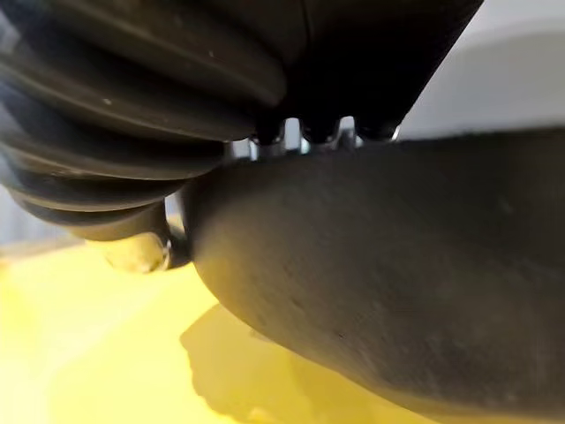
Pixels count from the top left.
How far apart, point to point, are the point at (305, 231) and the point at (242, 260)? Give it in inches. 0.9 in
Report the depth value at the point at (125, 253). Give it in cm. 8.2 cm
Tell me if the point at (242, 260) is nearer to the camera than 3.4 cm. No
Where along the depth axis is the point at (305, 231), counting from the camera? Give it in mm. 67 mm
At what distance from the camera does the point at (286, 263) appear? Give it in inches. 2.8 in
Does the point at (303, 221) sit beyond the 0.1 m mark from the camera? No
